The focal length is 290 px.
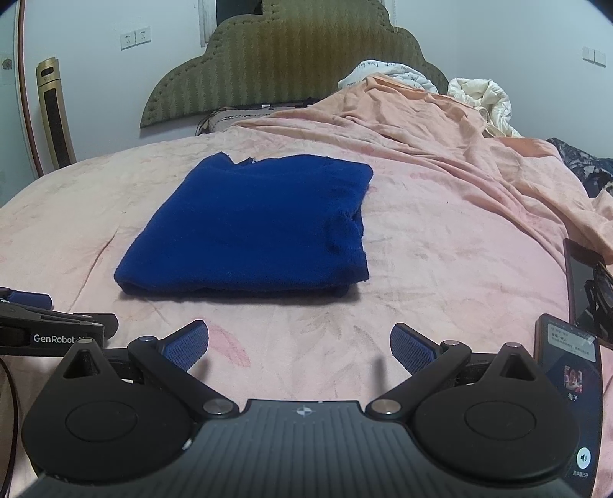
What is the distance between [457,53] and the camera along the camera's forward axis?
1.548 metres

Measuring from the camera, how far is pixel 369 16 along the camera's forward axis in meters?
1.239

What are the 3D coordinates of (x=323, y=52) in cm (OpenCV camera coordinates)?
(12.0, -116.2, 131.5)

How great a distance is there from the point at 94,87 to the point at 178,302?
159.3 centimetres

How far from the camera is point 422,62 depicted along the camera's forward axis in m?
1.510

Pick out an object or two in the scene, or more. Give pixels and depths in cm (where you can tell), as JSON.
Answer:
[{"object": "folded blue garment", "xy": [249, 230], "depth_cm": 24.4}, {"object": "lit phone", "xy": [571, 402]}]

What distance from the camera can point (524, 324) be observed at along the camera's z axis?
0.172 m

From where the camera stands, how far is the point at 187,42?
1.091 m

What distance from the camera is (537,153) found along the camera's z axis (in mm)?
357

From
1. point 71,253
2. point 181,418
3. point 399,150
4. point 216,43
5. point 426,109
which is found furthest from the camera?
point 216,43

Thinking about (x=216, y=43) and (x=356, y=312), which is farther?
(x=216, y=43)

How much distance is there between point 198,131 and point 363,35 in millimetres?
1130

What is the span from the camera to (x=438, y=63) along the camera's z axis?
1.578 meters

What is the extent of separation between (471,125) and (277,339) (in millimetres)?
553

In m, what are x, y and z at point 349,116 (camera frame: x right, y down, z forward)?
(0.116, -0.350, 0.643)

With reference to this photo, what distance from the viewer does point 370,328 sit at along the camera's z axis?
0.182 meters

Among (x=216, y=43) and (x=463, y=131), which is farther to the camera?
(x=216, y=43)

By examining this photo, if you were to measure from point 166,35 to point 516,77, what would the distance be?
2.112 m
